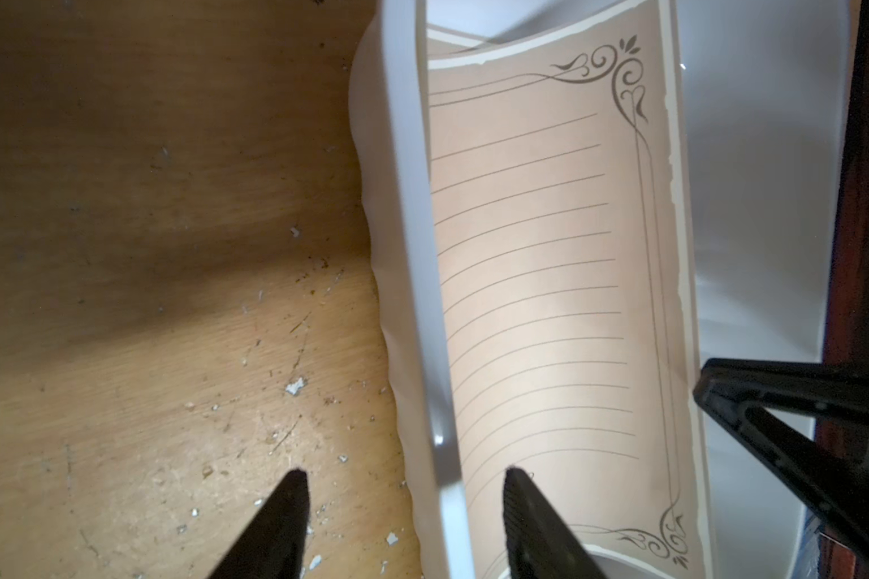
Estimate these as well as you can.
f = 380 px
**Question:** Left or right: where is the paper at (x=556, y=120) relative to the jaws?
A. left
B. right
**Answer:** B

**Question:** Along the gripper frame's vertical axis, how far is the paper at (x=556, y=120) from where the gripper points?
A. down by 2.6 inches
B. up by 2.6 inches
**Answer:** B

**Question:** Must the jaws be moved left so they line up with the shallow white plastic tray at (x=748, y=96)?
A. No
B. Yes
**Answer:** A

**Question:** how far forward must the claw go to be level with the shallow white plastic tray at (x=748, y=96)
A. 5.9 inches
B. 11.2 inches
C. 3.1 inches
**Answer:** A

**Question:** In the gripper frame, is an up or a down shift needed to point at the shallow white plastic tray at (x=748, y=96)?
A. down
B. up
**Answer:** B

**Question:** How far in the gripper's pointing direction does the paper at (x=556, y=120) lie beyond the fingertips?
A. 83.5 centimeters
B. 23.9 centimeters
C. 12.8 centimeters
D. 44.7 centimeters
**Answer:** C

